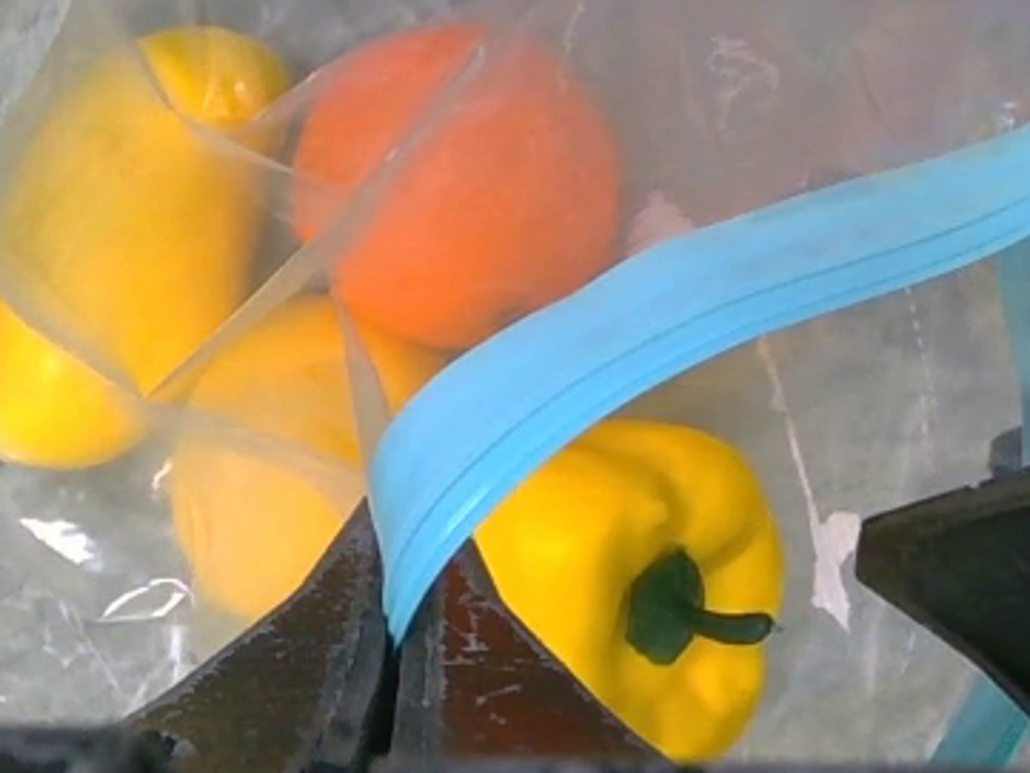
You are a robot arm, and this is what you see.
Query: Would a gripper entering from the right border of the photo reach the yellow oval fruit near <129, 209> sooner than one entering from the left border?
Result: no
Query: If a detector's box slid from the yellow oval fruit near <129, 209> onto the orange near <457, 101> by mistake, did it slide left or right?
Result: right
